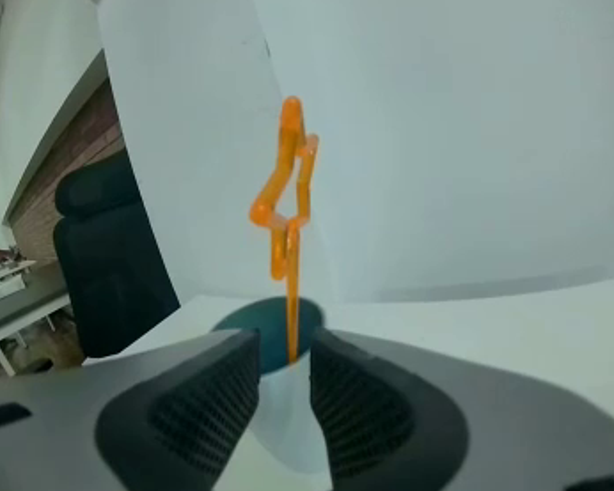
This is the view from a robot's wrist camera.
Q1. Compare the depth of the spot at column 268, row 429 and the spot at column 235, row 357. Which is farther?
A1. Looks like the spot at column 268, row 429.

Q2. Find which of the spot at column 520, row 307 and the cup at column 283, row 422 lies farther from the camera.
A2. The spot at column 520, row 307 sits farther back.

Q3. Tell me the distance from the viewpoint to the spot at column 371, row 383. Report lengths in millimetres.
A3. Roughly 79 millimeters.

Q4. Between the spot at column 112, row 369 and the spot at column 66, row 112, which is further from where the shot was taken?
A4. I think the spot at column 66, row 112.

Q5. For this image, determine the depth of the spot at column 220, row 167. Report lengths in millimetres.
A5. About 383 millimeters.

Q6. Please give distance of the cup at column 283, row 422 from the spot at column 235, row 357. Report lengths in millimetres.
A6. I get 85 millimeters.

